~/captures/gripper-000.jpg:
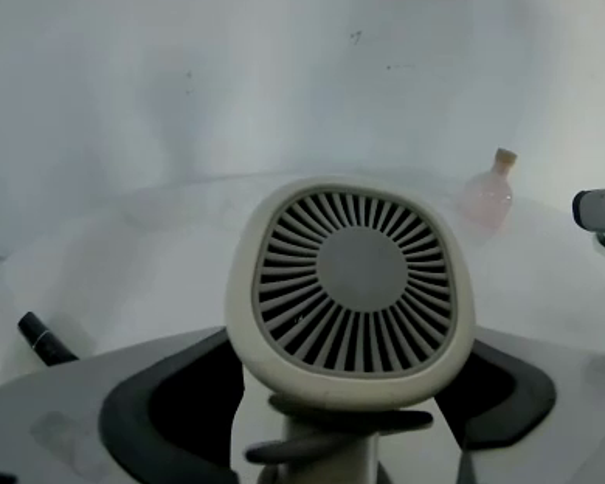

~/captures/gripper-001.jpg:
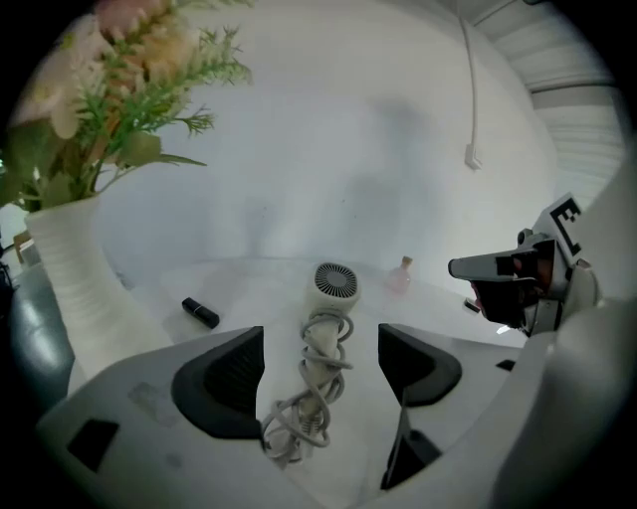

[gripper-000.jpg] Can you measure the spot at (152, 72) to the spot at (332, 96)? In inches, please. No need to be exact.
11

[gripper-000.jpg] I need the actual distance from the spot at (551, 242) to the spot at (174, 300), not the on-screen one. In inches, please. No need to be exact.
20

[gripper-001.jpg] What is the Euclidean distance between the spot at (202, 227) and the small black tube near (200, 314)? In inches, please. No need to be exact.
16

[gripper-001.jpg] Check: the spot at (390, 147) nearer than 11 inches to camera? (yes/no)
no

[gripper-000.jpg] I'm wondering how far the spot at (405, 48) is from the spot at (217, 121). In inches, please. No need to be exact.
12

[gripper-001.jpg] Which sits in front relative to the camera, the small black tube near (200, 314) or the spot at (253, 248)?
small black tube near (200, 314)

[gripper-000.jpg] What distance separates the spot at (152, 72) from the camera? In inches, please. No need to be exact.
10

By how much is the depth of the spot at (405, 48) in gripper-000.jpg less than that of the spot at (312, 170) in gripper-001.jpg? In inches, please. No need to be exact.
7

